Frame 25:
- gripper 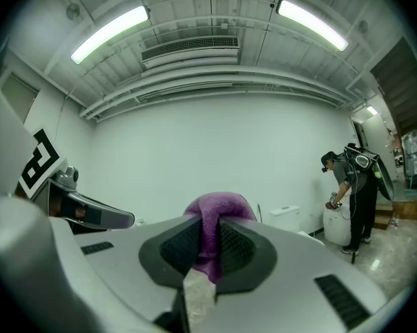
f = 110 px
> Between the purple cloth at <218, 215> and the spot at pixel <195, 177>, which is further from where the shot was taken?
The spot at pixel <195, 177>.
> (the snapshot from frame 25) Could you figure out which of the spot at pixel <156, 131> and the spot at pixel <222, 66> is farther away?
The spot at pixel <156, 131>.
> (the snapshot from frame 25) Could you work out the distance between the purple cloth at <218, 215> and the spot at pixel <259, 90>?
Roughly 2.14 m.
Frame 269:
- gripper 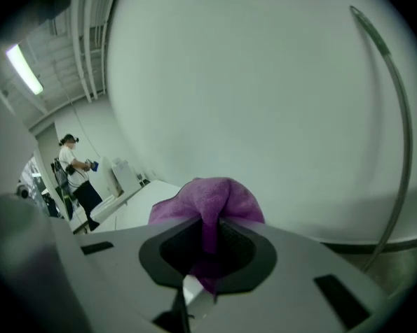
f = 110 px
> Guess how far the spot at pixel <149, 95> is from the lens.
Roughly 0.56 m.
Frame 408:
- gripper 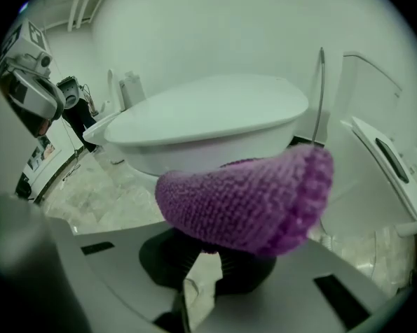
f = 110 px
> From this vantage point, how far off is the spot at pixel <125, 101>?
Roughly 0.76 m.
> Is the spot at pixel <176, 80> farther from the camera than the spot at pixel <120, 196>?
Yes.
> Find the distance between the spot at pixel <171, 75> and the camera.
Roughly 0.86 m.
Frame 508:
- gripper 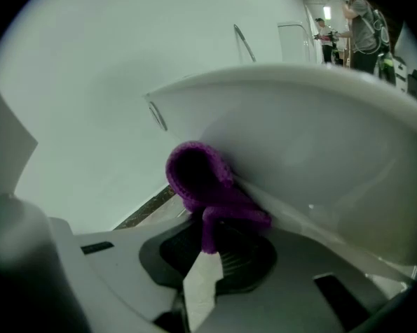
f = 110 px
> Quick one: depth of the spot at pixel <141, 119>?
Roughly 0.37 m.
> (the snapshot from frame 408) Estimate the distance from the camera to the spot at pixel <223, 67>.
Roughly 0.65 m.
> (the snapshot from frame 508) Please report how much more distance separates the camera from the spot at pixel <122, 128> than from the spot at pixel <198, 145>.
Roughly 0.24 m.
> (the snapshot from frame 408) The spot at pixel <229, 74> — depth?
Roughly 0.67 m.
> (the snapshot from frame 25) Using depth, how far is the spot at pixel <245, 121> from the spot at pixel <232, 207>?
Roughly 1.71 m.
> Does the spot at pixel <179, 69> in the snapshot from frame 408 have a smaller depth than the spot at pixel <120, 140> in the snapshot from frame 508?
No.
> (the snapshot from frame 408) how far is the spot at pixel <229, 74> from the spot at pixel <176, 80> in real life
Roughly 0.56 m.
